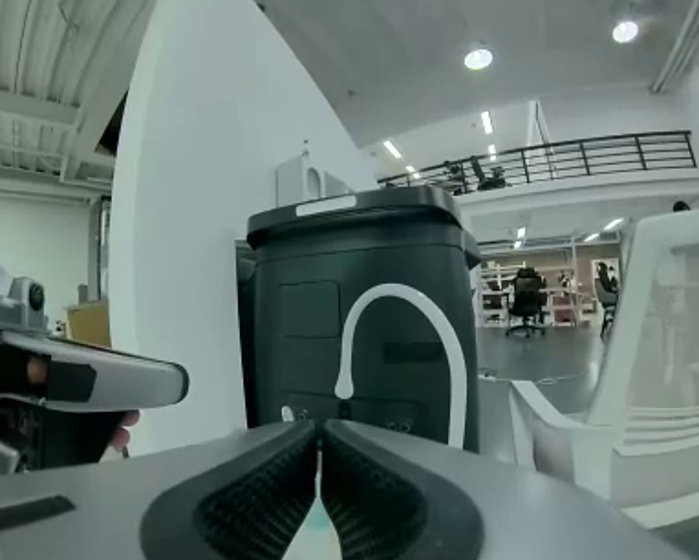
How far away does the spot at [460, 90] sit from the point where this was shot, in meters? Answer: about 4.492 m
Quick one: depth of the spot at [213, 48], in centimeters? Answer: about 56.8 cm
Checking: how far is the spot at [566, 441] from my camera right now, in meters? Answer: about 0.380 m
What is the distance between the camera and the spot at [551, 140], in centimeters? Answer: about 435.3 cm
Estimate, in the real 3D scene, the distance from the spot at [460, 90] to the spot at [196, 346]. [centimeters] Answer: about 594.5 cm
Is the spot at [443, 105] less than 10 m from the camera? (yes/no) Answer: yes
